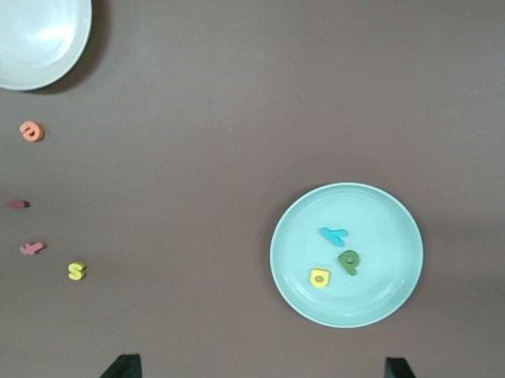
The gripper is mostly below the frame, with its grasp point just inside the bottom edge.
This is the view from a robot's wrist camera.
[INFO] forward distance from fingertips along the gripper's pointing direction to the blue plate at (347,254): 15.4 inches
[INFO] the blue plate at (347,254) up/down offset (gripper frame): down: 1.5 inches
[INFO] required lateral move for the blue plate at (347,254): right
